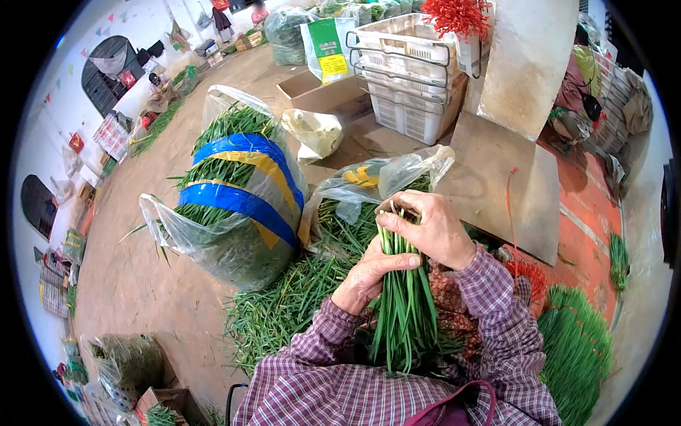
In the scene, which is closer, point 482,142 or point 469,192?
point 469,192

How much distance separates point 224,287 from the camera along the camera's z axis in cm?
91.7

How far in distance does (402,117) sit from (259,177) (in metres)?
0.83

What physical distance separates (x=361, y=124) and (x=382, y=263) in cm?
112.4

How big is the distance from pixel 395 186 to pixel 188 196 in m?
0.57

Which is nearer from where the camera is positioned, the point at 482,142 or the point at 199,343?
the point at 482,142

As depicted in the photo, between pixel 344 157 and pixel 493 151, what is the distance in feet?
2.52

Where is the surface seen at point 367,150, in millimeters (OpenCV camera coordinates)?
(112, -345, 1148)

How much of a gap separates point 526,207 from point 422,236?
1.584 feet

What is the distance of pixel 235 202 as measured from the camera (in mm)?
485

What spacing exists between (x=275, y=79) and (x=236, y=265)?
2085 mm

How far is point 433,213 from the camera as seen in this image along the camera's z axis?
0.24 m

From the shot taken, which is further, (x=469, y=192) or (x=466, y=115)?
(x=466, y=115)

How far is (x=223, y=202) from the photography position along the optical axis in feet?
1.56

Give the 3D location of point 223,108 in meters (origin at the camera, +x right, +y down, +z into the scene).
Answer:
(-0.431, -0.371, 0.609)

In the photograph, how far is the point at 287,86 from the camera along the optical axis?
43.61 inches

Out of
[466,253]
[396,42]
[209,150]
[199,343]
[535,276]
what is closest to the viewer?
[466,253]

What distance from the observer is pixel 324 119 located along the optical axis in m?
0.99

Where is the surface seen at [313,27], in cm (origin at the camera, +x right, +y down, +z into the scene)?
(-18.3, -103.9, 87.0)

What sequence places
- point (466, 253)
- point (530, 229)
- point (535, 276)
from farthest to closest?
point (535, 276) → point (530, 229) → point (466, 253)

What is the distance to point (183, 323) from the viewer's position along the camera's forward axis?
0.84 m

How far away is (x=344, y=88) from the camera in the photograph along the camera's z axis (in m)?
1.00

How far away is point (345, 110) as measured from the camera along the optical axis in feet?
3.69
